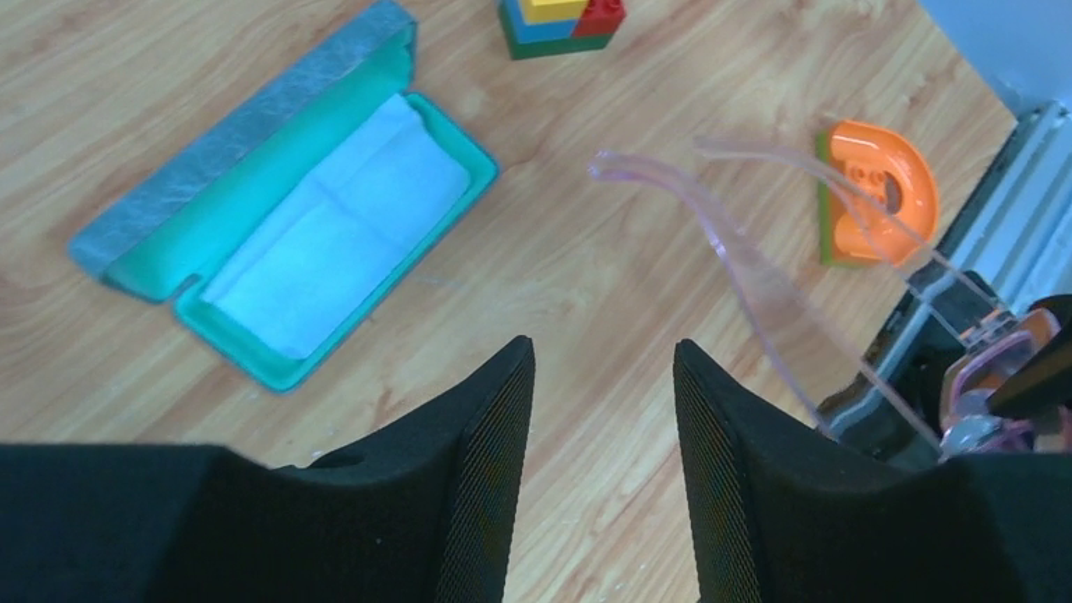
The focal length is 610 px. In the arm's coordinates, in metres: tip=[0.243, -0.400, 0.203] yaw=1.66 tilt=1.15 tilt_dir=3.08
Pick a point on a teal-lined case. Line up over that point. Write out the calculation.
Teal-lined case: at (154, 247)
Where the gripper would land: (486, 390)
Offset right in the picture ~ -0.141 m
Offset up in the picture ~ 0.044 m
Picture right, in the arm's axes = (cos(yaw), sin(yaw)) = (cos(1.66), sin(1.66)) = (-0.089, 0.996)
Picture up, in the arm's axes = (-sin(yaw), cos(yaw)) = (-0.996, -0.089)
Move = offset right * picture right + offset up * picture up = -0.141 * (-0.089, 0.996) + 0.044 * (-0.996, -0.089) = (-0.031, -0.144) m
Goal = tip + move = (0.243, -0.400) + (-0.031, -0.144) = (0.212, -0.544) m
Length of the move = sqrt((-0.031)**2 + (-0.144)**2) = 0.147 m
Already lined up (within 0.02 m)? 0.147 >= 0.02, so no
